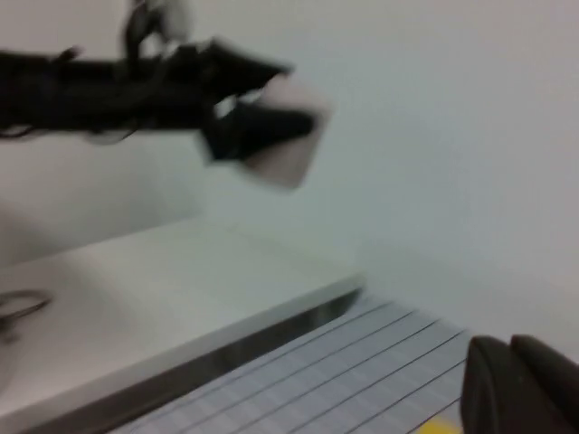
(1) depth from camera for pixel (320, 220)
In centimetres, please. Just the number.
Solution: 102.2
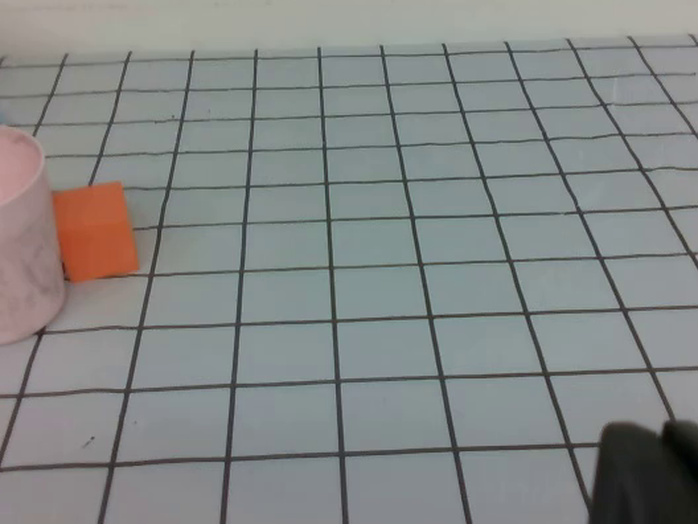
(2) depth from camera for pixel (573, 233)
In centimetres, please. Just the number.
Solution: 45.8
